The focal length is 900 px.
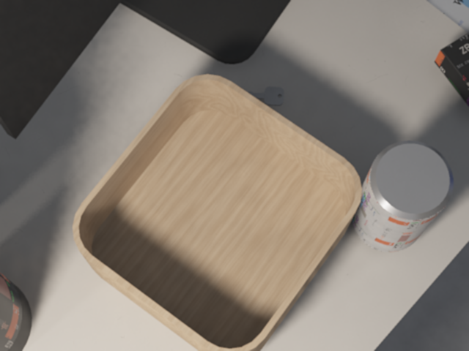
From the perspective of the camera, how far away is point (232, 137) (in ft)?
2.772

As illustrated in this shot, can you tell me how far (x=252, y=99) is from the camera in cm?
77.9

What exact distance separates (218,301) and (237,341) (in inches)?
1.53

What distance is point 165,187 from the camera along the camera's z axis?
32.68 inches

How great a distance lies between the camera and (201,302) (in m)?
0.798

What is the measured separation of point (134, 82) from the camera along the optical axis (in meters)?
0.865

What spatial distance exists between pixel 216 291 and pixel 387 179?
0.193m

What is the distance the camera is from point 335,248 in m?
0.816

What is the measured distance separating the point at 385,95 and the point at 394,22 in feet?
0.258

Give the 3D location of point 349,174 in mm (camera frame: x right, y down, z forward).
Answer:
(98, -1, 762)

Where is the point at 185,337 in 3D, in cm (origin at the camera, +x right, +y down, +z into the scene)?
(-4.1, 13.6, 75.5)

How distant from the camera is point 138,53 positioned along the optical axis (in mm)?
874

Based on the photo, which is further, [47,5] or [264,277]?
[264,277]

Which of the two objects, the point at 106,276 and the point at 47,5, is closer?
the point at 47,5

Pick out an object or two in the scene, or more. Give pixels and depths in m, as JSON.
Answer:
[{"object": "can", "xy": [402, 195], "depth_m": 0.704}]

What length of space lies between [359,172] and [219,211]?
0.444ft

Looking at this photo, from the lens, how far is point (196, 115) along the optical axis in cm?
85.1
